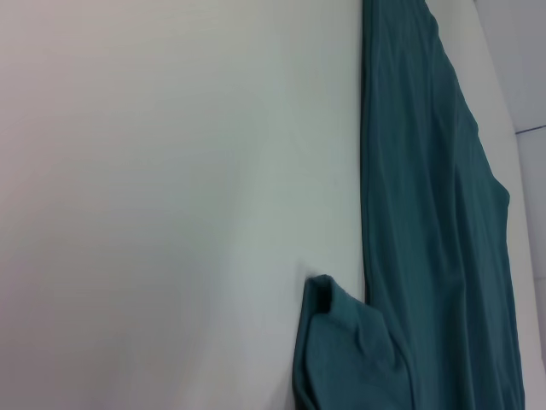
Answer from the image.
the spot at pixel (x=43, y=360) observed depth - 4.9 in
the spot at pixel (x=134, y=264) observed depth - 6.1 in
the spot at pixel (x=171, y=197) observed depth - 6.8 in
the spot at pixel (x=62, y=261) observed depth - 5.3 in
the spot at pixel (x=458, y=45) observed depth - 30.2 in
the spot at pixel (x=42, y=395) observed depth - 4.8 in
